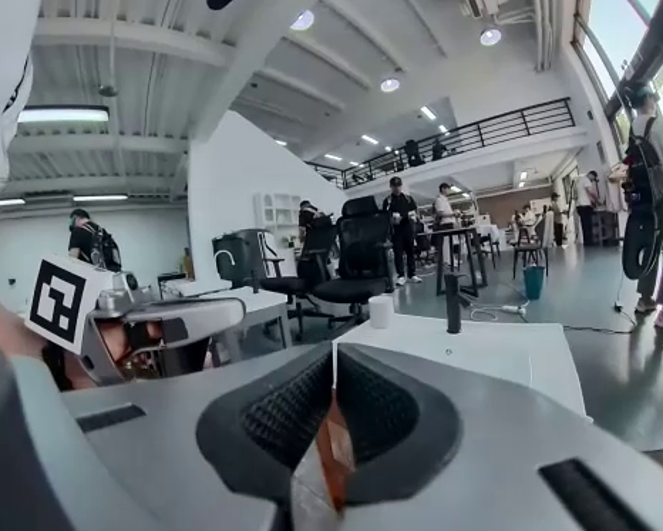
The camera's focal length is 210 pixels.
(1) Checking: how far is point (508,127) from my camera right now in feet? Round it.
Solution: 14 feet
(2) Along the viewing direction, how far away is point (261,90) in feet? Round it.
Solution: 18 feet
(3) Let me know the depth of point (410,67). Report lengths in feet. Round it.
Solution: 17 feet
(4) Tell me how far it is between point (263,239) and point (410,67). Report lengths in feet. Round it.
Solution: 25 feet
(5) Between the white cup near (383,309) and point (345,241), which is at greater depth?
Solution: Point (345,241)
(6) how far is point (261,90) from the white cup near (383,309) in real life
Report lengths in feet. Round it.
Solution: 26 feet
